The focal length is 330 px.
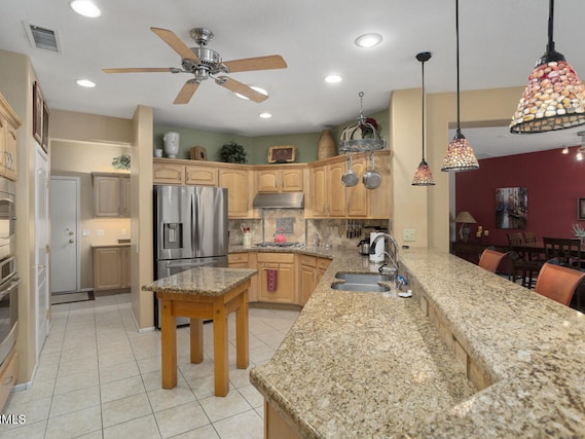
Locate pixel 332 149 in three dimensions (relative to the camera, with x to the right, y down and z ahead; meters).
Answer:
(0.56, -0.98, 4.70)

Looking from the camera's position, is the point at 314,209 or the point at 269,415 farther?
the point at 314,209

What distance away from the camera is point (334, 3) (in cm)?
201

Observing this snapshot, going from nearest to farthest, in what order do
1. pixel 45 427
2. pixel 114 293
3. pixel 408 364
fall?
pixel 408 364 < pixel 45 427 < pixel 114 293

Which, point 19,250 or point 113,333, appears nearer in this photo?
point 19,250

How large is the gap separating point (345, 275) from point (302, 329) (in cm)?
144

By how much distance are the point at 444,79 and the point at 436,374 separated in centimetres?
291

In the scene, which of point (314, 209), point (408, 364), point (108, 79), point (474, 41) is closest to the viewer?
point (408, 364)

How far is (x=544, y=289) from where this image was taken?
6.20 feet

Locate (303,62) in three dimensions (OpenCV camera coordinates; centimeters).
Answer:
(9, -131, 278)

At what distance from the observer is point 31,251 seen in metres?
2.71

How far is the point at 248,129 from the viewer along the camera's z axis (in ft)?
16.2

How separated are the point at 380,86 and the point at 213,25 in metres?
1.81

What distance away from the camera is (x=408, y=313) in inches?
70.5

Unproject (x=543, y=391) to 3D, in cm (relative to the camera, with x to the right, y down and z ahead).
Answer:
(51, 35, 70)

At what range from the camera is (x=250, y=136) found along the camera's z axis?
17.5 feet

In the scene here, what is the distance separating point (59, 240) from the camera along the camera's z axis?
18.1ft

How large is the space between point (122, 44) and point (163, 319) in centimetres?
211

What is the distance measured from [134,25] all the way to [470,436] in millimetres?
2708

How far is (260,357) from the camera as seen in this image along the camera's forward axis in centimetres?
319

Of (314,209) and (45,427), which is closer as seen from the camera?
(45,427)

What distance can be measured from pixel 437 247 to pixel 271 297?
234 centimetres

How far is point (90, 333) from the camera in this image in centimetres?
382
